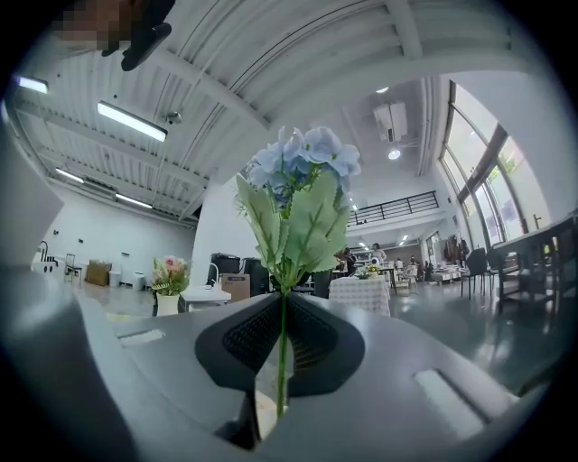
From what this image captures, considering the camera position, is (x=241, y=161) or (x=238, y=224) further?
(x=238, y=224)

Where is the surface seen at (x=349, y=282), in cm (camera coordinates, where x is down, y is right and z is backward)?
(65.4, 71.9, -143.9)

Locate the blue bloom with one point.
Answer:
[300,167]

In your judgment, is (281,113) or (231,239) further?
(231,239)

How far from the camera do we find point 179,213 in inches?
155.35

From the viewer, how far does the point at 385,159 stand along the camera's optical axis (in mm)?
5128

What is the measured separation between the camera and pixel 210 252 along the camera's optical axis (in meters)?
2.348

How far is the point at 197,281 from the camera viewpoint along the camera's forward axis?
6.463 ft

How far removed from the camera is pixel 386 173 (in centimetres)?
516.1

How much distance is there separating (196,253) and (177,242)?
2.699 m

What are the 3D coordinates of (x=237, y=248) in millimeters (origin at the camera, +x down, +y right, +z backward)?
(513, -1168, -3060)

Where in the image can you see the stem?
[282,347]

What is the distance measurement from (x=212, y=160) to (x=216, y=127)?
2.443 ft

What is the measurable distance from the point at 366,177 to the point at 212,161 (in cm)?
634.0

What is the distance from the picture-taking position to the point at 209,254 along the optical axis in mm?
2305

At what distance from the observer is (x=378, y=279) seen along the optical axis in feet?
4.171

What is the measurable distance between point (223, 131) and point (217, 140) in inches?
8.69

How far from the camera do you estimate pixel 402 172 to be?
4.666 meters

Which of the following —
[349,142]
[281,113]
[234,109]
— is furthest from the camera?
[349,142]
